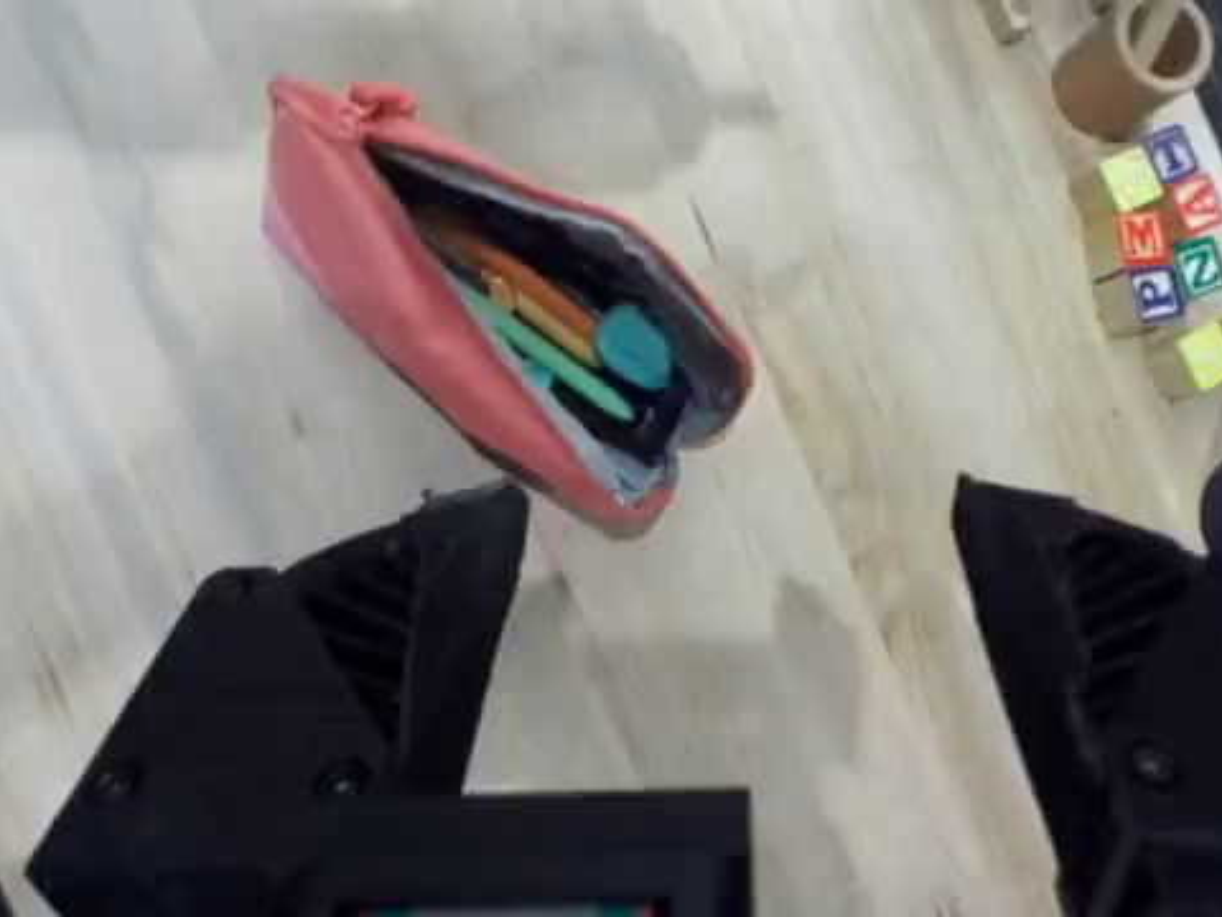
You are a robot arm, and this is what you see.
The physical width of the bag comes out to 100 mm.
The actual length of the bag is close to 220 mm.
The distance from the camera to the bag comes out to 363 mm.
